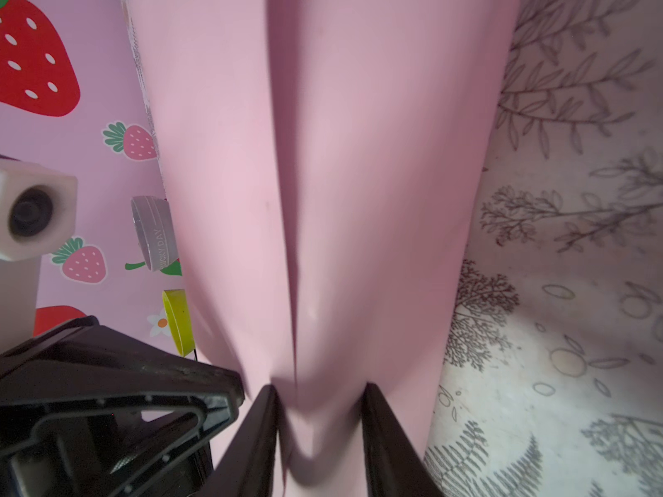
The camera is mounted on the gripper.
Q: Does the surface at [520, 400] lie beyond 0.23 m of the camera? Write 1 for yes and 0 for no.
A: 0
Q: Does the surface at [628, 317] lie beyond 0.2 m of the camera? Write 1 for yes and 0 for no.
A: 0
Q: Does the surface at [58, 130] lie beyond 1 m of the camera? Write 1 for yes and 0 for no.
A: 0
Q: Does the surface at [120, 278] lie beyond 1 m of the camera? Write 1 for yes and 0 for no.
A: 0
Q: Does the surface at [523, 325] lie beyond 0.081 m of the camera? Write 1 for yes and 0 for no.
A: 1
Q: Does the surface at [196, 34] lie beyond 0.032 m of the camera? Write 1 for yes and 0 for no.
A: 1
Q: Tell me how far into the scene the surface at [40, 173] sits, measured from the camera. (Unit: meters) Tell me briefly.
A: Looks like 0.099 m.
